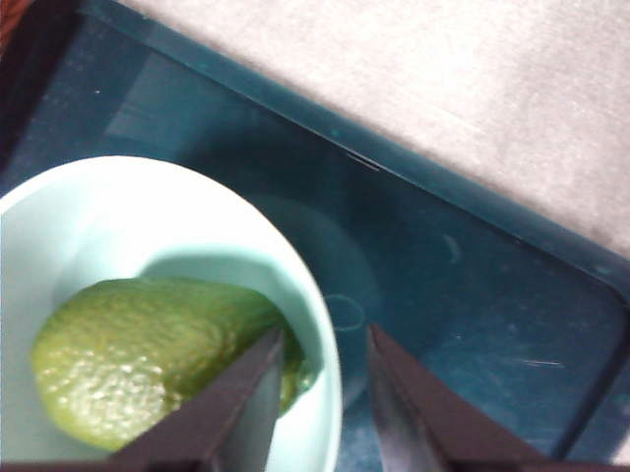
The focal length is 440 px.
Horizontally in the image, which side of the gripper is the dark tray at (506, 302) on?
right

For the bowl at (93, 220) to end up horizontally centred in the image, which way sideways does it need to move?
right

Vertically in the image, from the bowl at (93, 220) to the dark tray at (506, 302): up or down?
down

